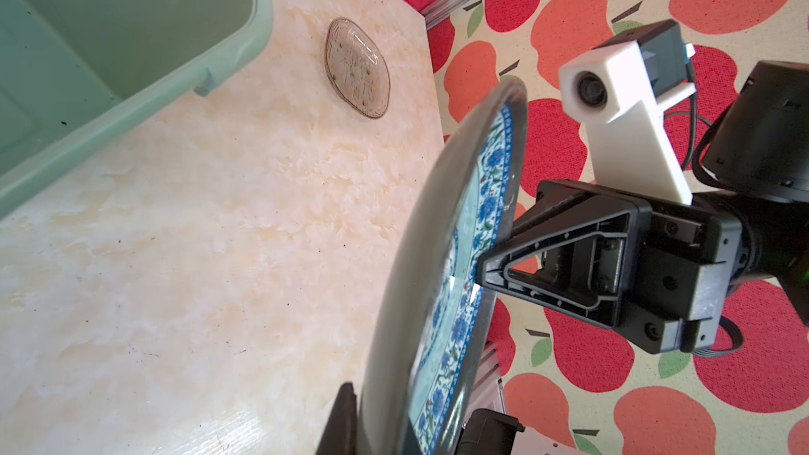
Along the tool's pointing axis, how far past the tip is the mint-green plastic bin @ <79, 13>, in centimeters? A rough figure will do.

23 centimeters

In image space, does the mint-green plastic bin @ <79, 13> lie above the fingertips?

yes

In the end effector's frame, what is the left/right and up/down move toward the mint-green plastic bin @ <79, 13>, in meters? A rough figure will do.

left 0.21 meters, up 0.09 meters

